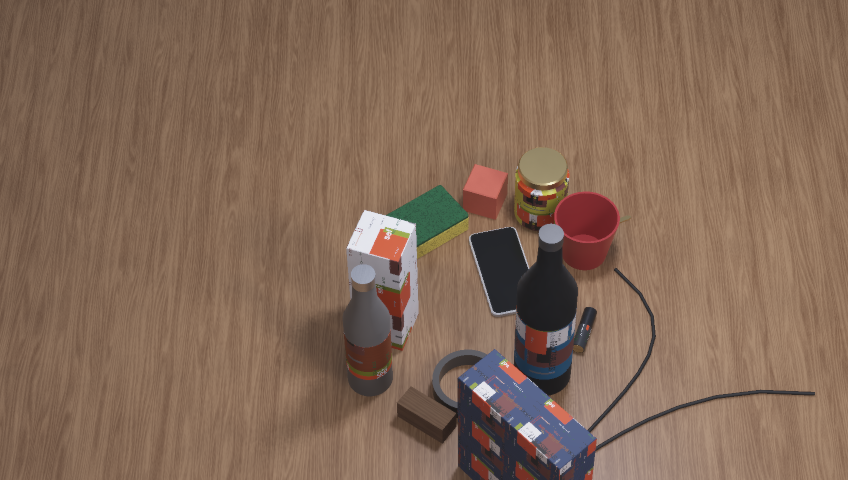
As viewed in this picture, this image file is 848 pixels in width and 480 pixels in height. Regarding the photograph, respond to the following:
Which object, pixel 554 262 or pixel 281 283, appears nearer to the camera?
pixel 554 262

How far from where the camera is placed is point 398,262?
228.2cm

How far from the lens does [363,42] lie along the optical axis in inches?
109.62

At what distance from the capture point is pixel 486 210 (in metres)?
2.56

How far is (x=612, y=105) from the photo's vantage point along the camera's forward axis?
8.855 feet

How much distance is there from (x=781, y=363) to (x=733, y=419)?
0.369 feet

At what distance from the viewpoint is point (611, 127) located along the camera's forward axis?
2.67 metres

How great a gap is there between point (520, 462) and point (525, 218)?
0.48m

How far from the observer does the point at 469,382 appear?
2162 mm

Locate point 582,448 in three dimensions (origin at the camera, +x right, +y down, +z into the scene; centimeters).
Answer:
(18.3, 24.1, 210.5)

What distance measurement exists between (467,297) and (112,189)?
543 mm

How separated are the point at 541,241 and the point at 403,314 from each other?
286 mm

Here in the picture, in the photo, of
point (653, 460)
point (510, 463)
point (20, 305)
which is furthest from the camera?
point (20, 305)

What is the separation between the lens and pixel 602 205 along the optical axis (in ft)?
8.21

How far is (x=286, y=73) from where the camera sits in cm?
274.8

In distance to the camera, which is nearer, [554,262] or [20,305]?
[554,262]

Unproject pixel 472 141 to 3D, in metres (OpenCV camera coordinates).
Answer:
(0.071, -0.144, 2.661)
